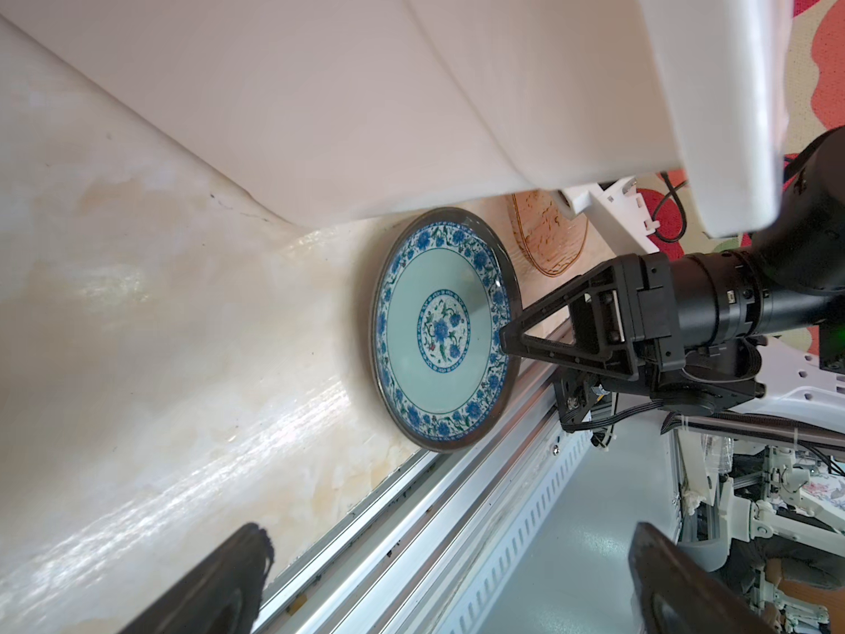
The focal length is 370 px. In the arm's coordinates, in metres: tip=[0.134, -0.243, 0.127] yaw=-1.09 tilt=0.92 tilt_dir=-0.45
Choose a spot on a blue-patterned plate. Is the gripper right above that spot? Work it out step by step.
Blue-patterned plate: pixel (446, 300)
Going straight down, the gripper lands at: (258, 448)
Gap right in the image ≈ 0.123 m
Gap up in the image ≈ 0.073 m
Image right, in the arm's axes = (cos(yaw), sin(yaw)) = (cos(-1.09), sin(-1.09)) = (0.462, -0.887)
Image up, in the arm's axes = (-sin(yaw), cos(yaw)) = (0.887, 0.462)
Move = gap right * image right + gap up * image up = 0.123 * (0.462, -0.887) + 0.073 * (0.887, 0.462) = (0.122, -0.075) m
Target = tip + move = (0.134, -0.243) + (0.122, -0.075) = (0.256, -0.318) m
Distance to move = sqrt(0.122^2 + (-0.075)^2) = 0.143 m
Lined up (within 0.02 m)? 0.143 >= 0.02, so no
